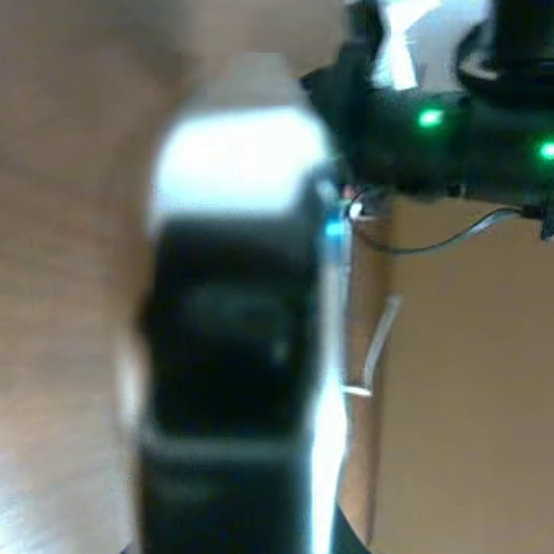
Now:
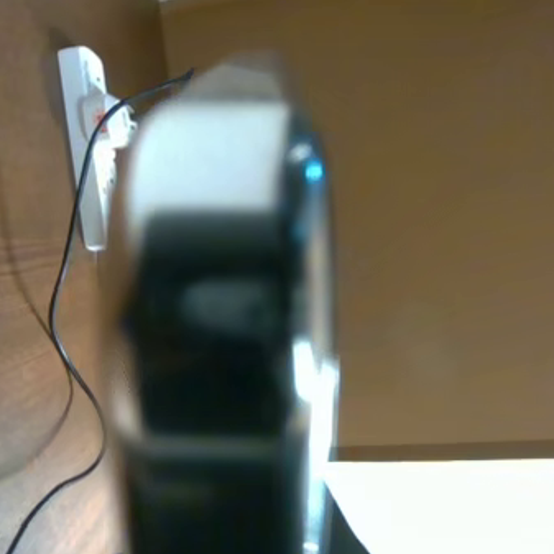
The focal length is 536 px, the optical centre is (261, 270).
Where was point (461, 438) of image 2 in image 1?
out of view
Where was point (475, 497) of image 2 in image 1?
out of view
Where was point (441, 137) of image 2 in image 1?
out of view
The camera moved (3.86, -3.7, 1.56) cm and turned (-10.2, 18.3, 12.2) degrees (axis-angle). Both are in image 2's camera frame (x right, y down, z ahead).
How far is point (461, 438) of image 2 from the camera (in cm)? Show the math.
Same point in image 1: out of view, so can't triangulate
Depth by eye ≈ 89.4 cm
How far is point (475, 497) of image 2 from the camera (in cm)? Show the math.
Same point in image 1: out of view, so can't triangulate
Depth by eye ≈ 254.7 cm
